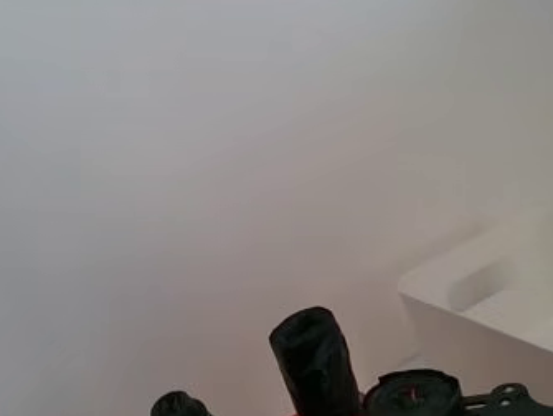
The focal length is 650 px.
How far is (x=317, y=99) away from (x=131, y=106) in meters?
0.16

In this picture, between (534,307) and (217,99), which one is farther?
(534,307)

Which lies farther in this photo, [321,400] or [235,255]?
[235,255]

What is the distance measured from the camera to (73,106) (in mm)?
477

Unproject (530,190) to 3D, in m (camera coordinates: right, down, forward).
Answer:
(0.273, -0.018, 0.695)

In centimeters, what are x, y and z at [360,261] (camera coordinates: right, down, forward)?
(7.8, 5.0, 60.3)

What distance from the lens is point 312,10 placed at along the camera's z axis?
0.56 m

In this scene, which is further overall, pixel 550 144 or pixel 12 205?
pixel 550 144

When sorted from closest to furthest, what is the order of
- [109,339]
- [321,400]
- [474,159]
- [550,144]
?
1. [321,400]
2. [109,339]
3. [474,159]
4. [550,144]

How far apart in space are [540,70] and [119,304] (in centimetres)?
48.6

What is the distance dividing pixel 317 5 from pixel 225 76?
103mm

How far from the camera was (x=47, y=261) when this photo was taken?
47.7cm

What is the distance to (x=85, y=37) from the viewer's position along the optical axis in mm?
476

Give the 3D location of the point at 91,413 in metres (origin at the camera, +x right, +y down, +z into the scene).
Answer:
(-0.145, 0.161, 0.500)

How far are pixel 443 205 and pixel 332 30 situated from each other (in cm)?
20.3

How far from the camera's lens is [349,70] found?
57.8 centimetres

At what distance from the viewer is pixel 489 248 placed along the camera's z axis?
58.8 cm

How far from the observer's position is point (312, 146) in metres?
0.57

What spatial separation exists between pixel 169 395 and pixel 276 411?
0.23 m

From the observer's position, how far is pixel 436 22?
61.6 centimetres

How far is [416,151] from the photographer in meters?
0.62

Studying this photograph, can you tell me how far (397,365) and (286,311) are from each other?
5.65 inches

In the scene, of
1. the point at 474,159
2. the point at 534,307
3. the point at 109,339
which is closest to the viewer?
the point at 109,339
